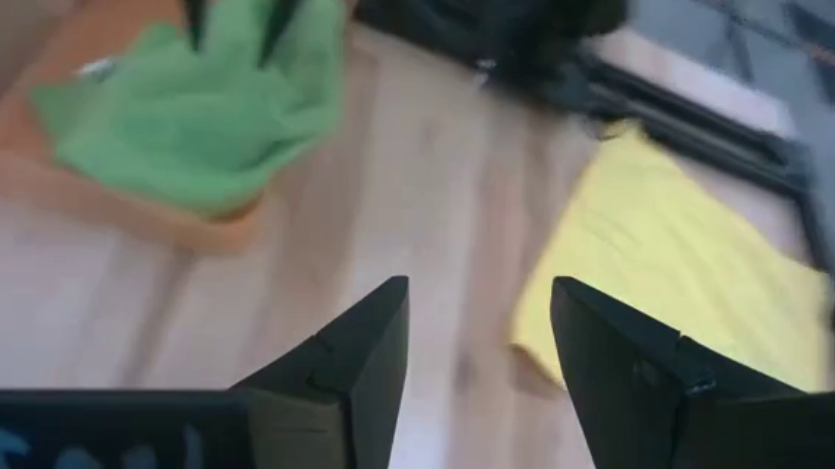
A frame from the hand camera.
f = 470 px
Input: tool tip to the soft yellow microfiber towel seen at (654, 243), distance please
A: 386 millimetres
B: 236 millimetres
Output: A
Input: Current distance from fingertips to the green towel seen at (179, 130)?
A: 106 millimetres
B: 211 millimetres
C: 420 millimetres
Output: B
